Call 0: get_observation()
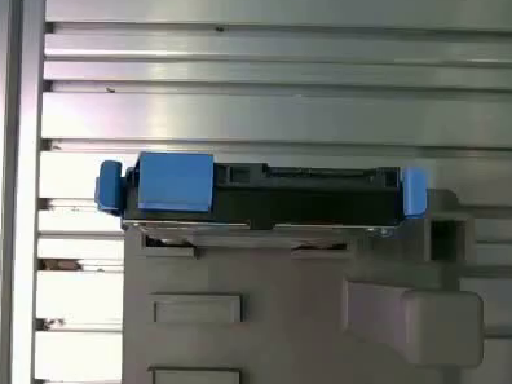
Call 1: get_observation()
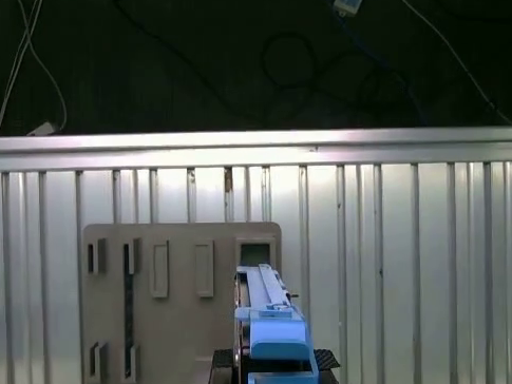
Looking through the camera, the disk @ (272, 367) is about 12.4 centimeters away.
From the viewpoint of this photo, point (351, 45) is 131.0 centimeters away.
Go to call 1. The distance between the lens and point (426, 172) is 45.6 centimeters.
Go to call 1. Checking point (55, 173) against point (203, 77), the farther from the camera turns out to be point (203, 77).
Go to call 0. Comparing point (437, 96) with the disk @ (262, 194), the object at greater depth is point (437, 96).
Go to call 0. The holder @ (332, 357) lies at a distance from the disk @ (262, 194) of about 17.9 centimeters.
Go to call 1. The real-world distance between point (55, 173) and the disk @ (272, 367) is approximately 39.4 centimeters.
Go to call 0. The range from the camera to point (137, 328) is 31.8 centimeters.
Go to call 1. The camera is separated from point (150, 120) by 129.0 centimeters.
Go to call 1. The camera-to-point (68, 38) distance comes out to 128.7 centimeters.
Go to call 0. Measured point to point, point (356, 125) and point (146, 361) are 20.7 centimeters apart.
